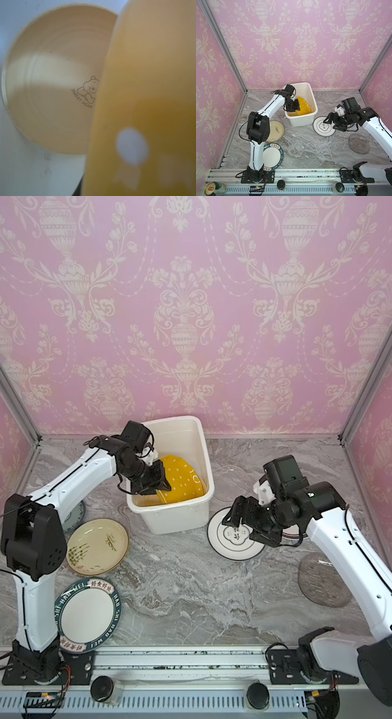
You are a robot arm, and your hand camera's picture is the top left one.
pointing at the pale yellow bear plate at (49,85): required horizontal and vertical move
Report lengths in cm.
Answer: 7.8cm to the left; 3.5cm up.
